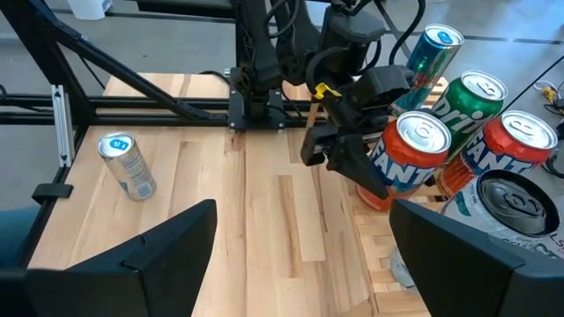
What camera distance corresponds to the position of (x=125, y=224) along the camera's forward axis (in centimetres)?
48.6

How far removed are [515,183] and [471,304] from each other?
19.0cm

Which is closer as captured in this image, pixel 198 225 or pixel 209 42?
pixel 198 225

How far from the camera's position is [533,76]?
2431mm

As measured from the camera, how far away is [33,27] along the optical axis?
1.421ft

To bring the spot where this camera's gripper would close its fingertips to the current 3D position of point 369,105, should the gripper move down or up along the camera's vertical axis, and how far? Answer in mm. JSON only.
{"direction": "up", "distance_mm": 84}

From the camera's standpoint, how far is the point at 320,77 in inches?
15.33

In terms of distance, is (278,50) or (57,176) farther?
(57,176)

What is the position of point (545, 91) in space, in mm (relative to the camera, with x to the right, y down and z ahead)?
(2158, -562, 2299)

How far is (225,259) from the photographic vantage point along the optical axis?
46.9cm

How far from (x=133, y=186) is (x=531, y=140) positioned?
536 millimetres

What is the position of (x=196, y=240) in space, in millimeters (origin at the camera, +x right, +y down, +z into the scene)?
(-25, 25, 87)

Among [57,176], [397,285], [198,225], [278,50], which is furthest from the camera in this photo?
[57,176]

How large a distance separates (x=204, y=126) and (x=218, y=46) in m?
1.743

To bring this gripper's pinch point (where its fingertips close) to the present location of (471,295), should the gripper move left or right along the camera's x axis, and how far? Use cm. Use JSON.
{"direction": "right", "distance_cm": 3.6}

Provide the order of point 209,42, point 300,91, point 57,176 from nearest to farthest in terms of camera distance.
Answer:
point 57,176 < point 300,91 < point 209,42

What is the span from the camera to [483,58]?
2.522 metres

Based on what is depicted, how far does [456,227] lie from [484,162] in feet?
0.979

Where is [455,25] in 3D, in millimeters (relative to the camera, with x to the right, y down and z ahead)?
(1757, -1341, 2824)

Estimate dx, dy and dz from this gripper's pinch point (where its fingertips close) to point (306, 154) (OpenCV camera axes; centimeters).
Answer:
(2.2, -2.6, 23.7)

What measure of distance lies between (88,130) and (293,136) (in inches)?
17.17

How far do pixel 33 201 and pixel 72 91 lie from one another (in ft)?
0.705

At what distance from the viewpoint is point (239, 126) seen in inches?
24.21

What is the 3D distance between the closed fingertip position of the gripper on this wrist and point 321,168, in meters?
0.495

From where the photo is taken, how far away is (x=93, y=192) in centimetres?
51.5

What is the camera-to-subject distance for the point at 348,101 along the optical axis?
13.94 inches

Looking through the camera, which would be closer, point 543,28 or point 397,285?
point 397,285
